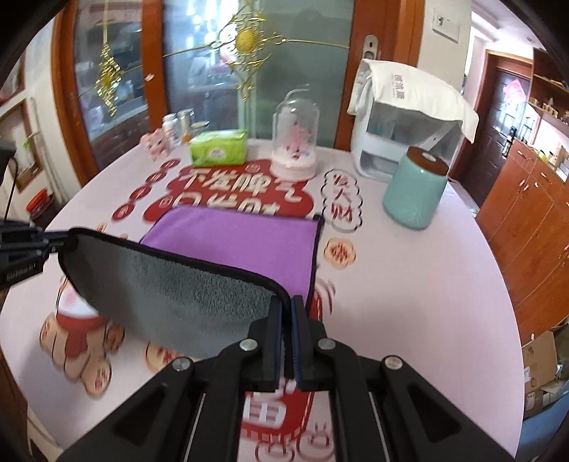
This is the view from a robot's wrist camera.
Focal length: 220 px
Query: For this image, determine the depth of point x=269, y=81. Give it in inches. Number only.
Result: 20.5
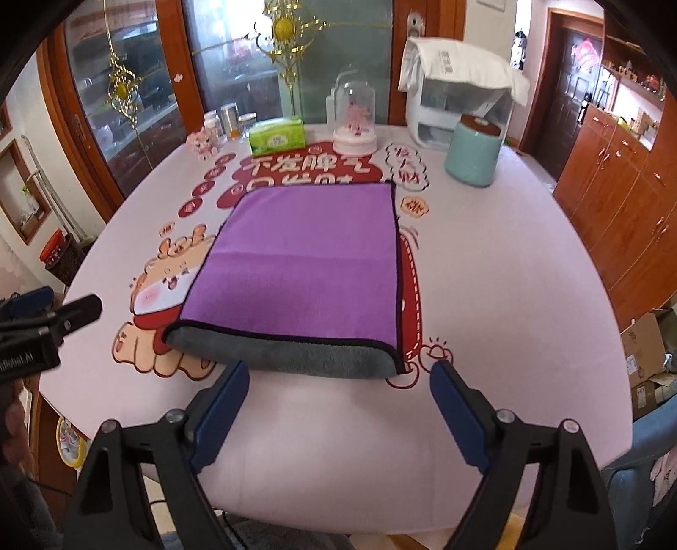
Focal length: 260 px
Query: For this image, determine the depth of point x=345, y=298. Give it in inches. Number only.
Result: 12.5
